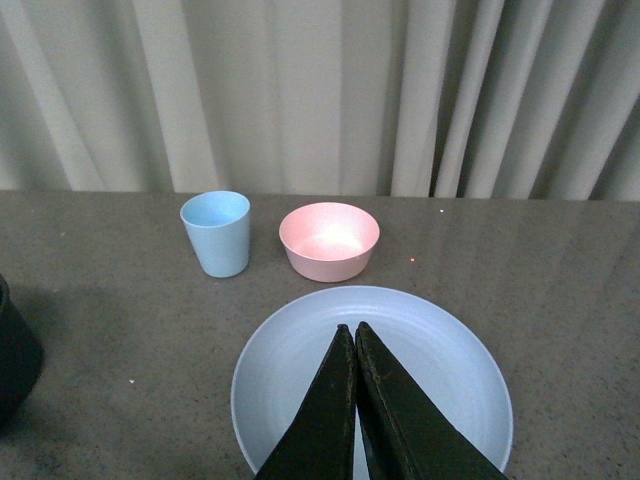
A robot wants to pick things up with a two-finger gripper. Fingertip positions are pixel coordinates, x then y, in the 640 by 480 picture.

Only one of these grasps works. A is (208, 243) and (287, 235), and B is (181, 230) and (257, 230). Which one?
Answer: B

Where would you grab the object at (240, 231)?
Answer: [[178, 235], [257, 223]]

